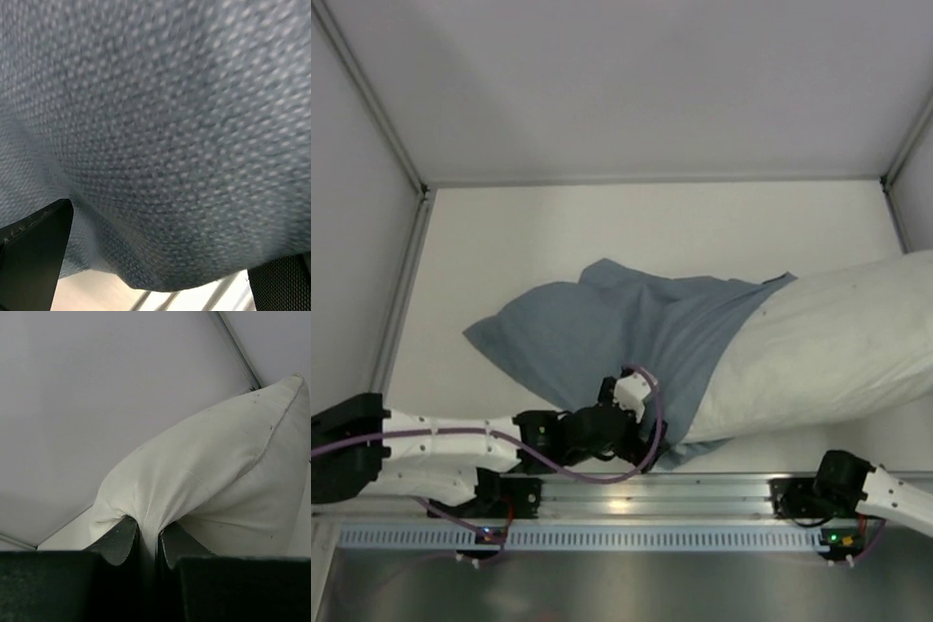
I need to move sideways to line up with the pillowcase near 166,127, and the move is 0.4 centimeters to the right.
